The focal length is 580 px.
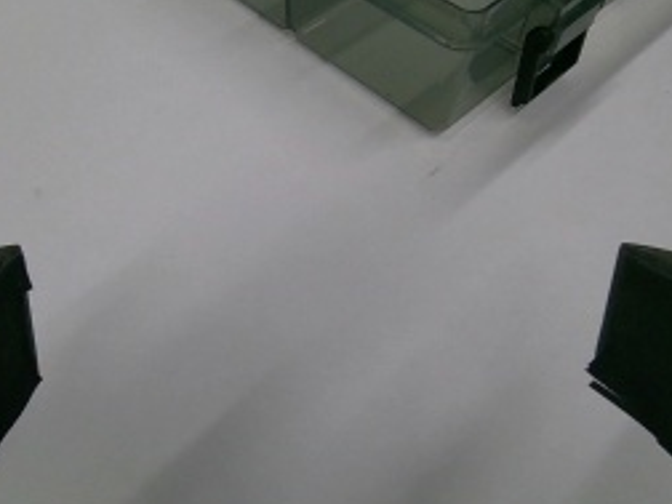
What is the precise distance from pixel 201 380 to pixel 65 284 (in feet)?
0.147

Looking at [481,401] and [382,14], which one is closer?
[481,401]

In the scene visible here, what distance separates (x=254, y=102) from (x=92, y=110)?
5.0 centimetres

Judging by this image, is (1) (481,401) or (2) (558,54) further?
(2) (558,54)

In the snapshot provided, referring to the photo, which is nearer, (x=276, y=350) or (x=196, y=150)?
(x=276, y=350)

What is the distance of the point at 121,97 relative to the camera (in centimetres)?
17.7

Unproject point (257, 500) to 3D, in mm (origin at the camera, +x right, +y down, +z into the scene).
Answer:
(-16, 51, 117)

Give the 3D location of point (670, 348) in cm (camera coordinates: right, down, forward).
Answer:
(4.4, 1.3, 8.1)

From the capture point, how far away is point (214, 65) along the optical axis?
186mm

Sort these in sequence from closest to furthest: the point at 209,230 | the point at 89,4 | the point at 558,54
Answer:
the point at 209,230
the point at 558,54
the point at 89,4

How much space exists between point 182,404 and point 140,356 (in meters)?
0.016

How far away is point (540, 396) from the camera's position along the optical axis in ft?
0.437

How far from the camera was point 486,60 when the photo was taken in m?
0.157

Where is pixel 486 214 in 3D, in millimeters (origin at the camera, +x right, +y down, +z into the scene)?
(40, -10, 160)

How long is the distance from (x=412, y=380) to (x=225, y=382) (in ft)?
0.139

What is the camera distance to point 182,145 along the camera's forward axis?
0.167m

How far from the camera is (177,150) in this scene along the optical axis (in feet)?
0.544

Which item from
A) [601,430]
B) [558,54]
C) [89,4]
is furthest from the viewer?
[89,4]

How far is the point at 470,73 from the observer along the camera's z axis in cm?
15.6

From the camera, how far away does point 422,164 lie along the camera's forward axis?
0.551 feet

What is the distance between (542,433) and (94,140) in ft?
0.466

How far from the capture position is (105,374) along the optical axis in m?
0.129

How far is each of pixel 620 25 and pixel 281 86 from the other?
0.116 m
